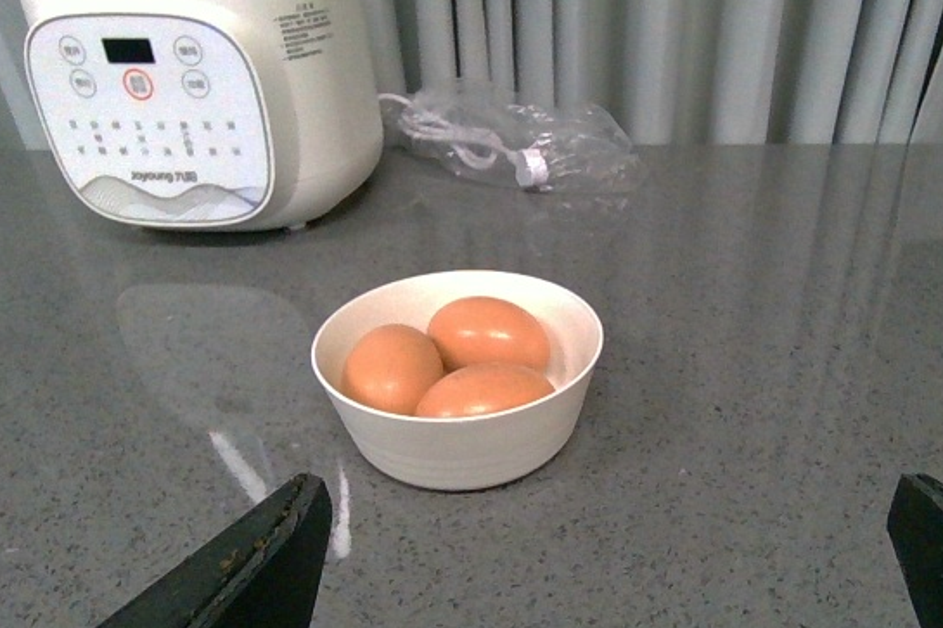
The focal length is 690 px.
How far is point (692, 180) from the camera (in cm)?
61.4
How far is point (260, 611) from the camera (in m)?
0.08
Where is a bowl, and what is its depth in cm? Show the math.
Pixel: (464, 452)
Opposite edges: (319, 380), (589, 380)
Apparent size = 589 − 319 = 270 px
Physical size ≈ 10.6 cm
Distance = focal length × physical size / apparent size = 690 × 10.6 / 270 = 27.1 cm
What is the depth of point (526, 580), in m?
0.24
